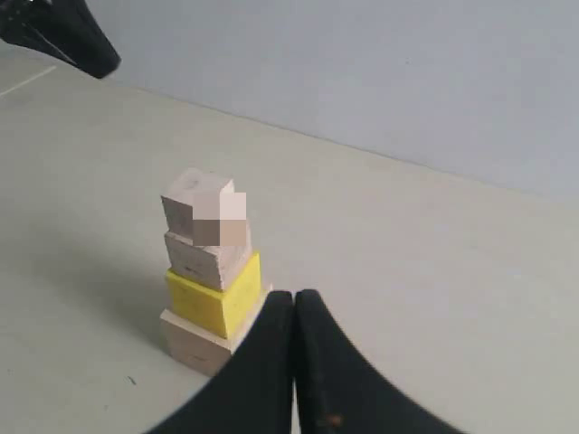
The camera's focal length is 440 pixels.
- Is the smallest pale bare-wood cube at pixel (185, 203) or is the spot at (139, 244) the farther one from the camera?
- The spot at (139, 244).
- Report the depth value at the spot at (126, 362).
- 46.7 cm.
- Please report how much more distance separates the camera from the spot at (128, 91) than from the spot at (269, 69).
- 15.4 cm.
- what depth is the spot at (177, 88) at
- 81.9 cm.
- Need depth of the spot at (75, 174) from the camera.
- 68.0 cm.
- How much distance separates the camera from the spot at (99, 145)?
- 73.6 cm.
